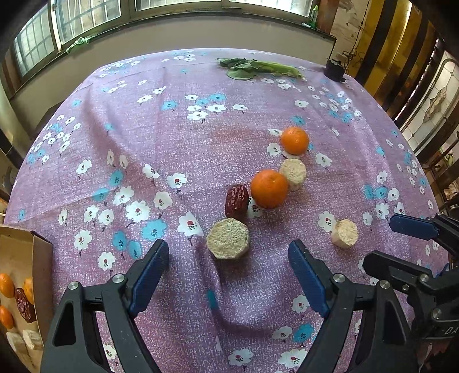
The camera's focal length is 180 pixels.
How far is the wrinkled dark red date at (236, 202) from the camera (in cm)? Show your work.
Physical size: about 2.0 cm
Opposite edges: (225, 201), (248, 204)
Apparent size = sqrt((248 - 225)^2 + (204 - 201)^2) = 23 px
Distance from the camera = focal length * physical size / apparent size = 180 * 2.0 / 23 = 15.7 cm
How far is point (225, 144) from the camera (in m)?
0.199
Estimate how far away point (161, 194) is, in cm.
14.8
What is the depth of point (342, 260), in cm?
14.2
